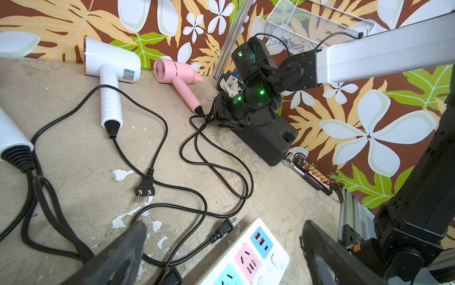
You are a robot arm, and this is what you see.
Pushing the small black plug at (146,189) to the black case at (270,140) moves it, in depth from the camera, farther
To line the black case at (270,140) up with the gripper, the robot's other arm would have to move it in this image to the left.
If the black case at (270,140) were picked up and set down at the small black plug at (146,189), it would have traveled across the image to the left.
The way the black case at (270,140) must go, vertically in the frame, to land at the small black plug at (146,189) is down.
